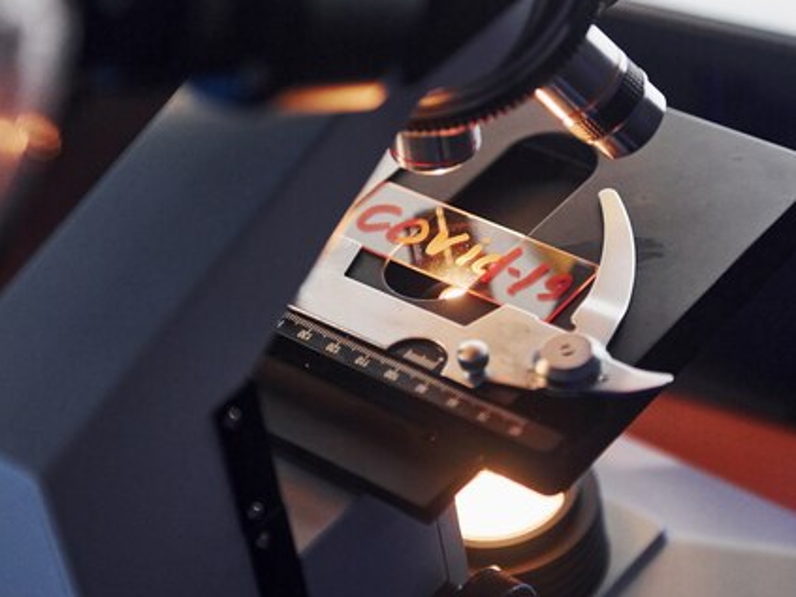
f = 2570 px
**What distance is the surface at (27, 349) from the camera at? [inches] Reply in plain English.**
In camera coordinates, the surface at (27, 349) has a depth of 24.6 inches.

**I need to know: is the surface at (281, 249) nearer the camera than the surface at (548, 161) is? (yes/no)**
Yes

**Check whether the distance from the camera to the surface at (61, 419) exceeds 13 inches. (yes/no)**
Yes

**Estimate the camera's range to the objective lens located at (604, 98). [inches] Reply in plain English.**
The camera is separated from the objective lens located at (604, 98) by 27.0 inches.

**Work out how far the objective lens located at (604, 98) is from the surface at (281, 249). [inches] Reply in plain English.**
The distance of the objective lens located at (604, 98) from the surface at (281, 249) is about 4.5 inches.

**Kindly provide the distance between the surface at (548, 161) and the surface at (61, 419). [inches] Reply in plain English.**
Measured in 3D, the distance from the surface at (548, 161) to the surface at (61, 419) is 10.1 inches.

